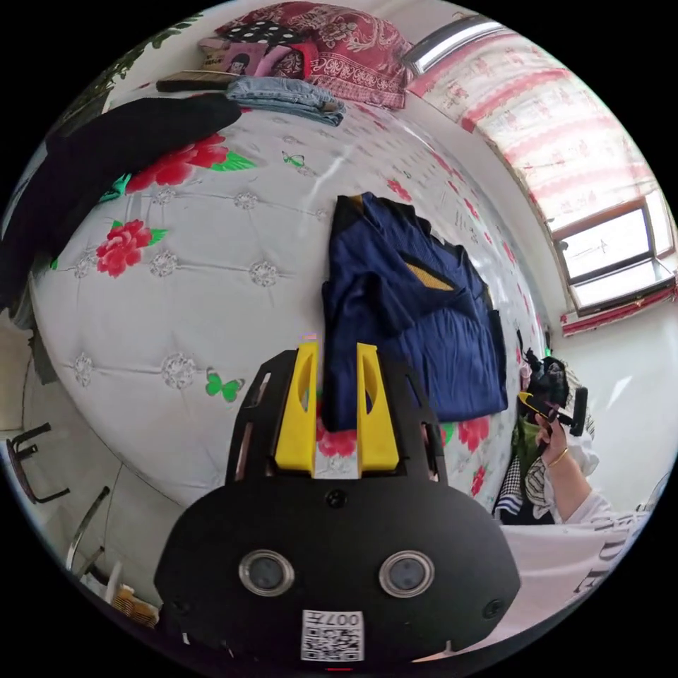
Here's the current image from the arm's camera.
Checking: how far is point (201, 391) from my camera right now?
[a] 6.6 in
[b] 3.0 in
a
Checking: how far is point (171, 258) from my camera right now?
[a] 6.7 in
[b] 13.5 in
a
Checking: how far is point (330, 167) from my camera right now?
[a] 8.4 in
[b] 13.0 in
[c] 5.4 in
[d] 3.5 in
b
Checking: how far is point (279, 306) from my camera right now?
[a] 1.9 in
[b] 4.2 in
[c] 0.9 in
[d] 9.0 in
d
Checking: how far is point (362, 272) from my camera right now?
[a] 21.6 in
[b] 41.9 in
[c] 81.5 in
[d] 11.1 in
d
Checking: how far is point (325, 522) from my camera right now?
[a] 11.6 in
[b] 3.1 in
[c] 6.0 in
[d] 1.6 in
d
